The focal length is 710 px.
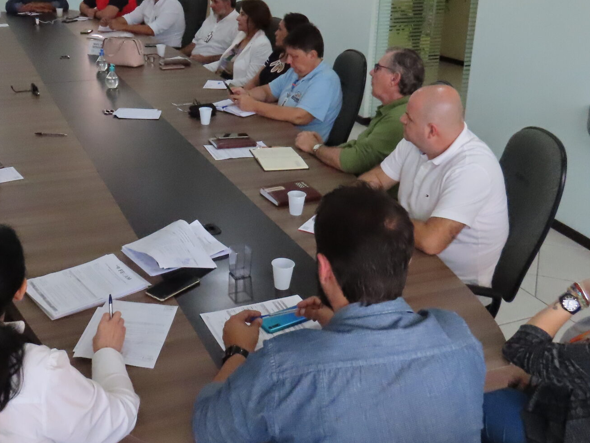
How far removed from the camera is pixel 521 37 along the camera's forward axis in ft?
14.6

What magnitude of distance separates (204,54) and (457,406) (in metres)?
4.89

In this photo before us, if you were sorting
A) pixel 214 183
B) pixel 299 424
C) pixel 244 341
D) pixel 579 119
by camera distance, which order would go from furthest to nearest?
pixel 579 119, pixel 214 183, pixel 244 341, pixel 299 424

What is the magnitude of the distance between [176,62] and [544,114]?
7.95ft

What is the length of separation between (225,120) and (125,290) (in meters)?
1.79

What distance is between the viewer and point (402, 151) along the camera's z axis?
9.26 ft

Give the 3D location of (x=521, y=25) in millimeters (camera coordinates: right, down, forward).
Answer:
(1384, -1213, 4425)

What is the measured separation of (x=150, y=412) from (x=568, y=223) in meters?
3.42

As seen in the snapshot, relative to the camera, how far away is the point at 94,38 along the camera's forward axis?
17.9 ft

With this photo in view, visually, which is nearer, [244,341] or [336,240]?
[336,240]

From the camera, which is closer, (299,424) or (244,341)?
(299,424)

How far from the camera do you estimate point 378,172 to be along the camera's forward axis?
2.90 meters

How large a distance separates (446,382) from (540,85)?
3.49 m

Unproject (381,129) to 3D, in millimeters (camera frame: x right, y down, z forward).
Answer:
(362, -398, 3042)

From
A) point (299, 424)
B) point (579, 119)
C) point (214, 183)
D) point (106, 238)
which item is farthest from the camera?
point (579, 119)

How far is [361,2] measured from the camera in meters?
5.81

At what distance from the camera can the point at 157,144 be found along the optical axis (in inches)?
126

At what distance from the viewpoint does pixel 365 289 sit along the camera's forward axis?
1.33 meters

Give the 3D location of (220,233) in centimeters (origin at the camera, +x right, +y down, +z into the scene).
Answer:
(-25, 4, 237)

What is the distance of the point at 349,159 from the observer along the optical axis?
298 cm

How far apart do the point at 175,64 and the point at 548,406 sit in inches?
142

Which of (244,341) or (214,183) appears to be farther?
(214,183)

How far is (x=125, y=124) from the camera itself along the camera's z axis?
137 inches
